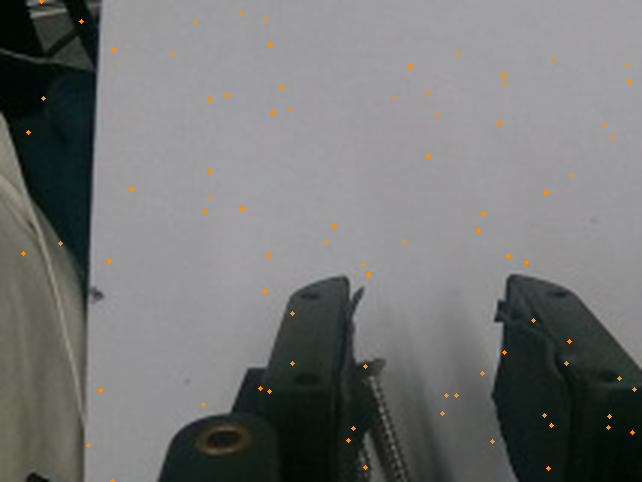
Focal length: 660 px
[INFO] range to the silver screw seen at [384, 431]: 0.109 meters
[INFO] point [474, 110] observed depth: 0.144 meters
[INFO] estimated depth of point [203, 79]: 0.160 meters
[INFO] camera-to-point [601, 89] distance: 0.142 meters
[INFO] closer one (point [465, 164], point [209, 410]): point [209, 410]
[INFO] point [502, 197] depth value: 0.131 meters
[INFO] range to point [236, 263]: 0.132 meters
